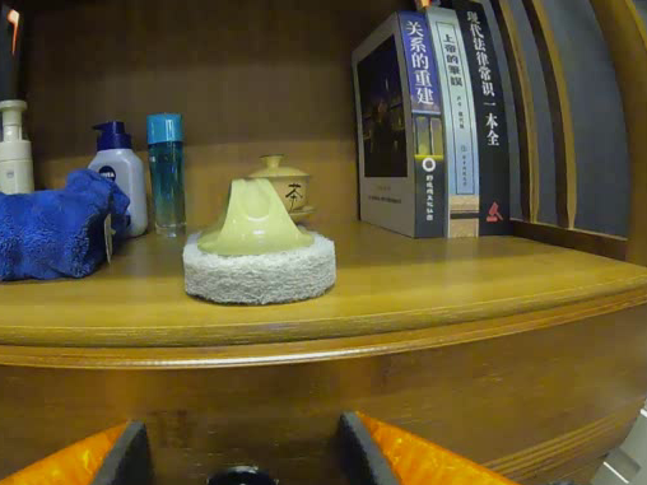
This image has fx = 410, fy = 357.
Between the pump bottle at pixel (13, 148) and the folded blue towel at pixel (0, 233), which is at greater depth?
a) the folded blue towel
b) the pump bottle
b) the pump bottle
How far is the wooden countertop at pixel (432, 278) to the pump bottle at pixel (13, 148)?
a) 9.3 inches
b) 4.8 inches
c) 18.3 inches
c) 18.3 inches
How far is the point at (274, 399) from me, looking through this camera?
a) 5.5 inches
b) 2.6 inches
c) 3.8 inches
a) 5.5 inches
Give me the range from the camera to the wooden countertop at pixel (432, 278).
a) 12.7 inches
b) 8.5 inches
b) 8.5 inches
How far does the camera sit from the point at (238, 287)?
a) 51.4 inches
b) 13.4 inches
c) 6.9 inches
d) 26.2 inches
c) 6.9 inches
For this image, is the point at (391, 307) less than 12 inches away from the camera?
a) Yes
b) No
a) Yes
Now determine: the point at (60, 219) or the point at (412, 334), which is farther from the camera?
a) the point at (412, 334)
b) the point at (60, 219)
b) the point at (60, 219)
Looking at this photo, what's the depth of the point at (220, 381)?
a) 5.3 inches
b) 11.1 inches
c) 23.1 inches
a) 5.3 inches
